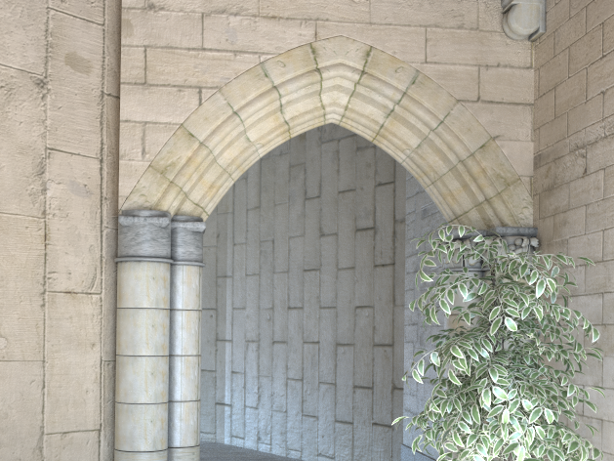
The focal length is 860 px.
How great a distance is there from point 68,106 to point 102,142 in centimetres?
24

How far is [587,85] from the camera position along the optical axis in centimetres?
405

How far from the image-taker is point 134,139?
4304 millimetres

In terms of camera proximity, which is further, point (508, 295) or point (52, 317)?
point (52, 317)

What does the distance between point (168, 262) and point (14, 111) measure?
3.27 ft

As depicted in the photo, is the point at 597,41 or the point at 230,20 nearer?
the point at 597,41

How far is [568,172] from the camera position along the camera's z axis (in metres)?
4.18

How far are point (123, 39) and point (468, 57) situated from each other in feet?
5.76

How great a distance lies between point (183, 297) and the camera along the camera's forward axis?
4.35 meters

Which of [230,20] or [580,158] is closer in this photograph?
[580,158]

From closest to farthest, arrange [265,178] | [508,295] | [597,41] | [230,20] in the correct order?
[508,295] → [597,41] → [230,20] → [265,178]

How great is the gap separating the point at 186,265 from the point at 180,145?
1.96 ft

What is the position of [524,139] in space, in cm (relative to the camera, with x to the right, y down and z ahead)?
(113, -47, 461)

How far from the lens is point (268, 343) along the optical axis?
849 cm

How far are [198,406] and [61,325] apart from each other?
810mm

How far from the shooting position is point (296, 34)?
4.49 metres

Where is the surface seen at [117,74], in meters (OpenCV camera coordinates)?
(-0.97, -0.79, 4.49)

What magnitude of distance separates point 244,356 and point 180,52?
4934 millimetres

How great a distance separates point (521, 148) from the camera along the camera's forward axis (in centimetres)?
460

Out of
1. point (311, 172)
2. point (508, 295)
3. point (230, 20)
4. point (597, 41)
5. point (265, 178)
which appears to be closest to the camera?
point (508, 295)

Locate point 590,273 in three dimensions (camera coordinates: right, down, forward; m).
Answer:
(1.26, 0.20, 3.91)

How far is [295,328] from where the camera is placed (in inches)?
321

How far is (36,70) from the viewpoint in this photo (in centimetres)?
412
